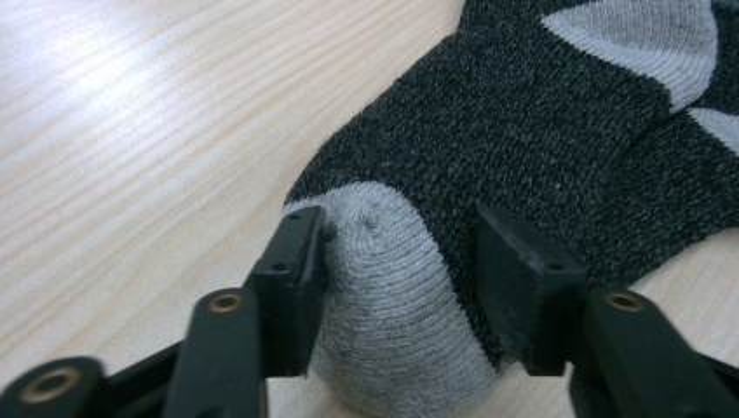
How much distance separates the camera from the surface at (631, 162), in centimeters? Just the number.
Answer:
13.4
Which is closer to where the photo was taken from, the surface at (654, 317) or the surface at (124, 161)?
Answer:
surface at (654, 317)
depth of the surface at (687, 298)
Answer in centimeters. Just the number.
Answer:
12.9
Can you tell how far the surface at (75, 293) is from the camera, in centimeters? Just the number.
Answer:
12.6
If I'm looking through this camera, how far away is the surface at (178, 338), in centimeters? Just the number.
Answer:
12.0
How far is the surface at (75, 293) located from the surface at (124, 161), in centimeters? Just the number.
Answer:
5.3
Tell me the distance between the surface at (631, 162) and the surface at (654, 317). Answer in centimeters. Just the number.
Answer:
9.3
Please give distance of the surface at (687, 298) from the surface at (56, 100). Answer in centimeters. Just the number.
Answer:
26.0
